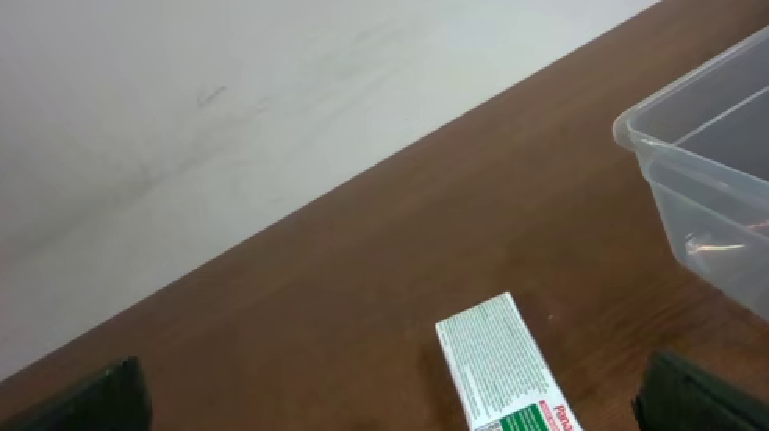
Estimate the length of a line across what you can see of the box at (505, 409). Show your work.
Actual size ≈ 4.8 cm
Endpoints: (469, 428), (555, 385)
Size in the image = √((555 - 469)² + (428 - 385)²) = 96 px
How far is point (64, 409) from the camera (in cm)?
7.2
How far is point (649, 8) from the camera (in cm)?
65.1
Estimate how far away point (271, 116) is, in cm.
58.9
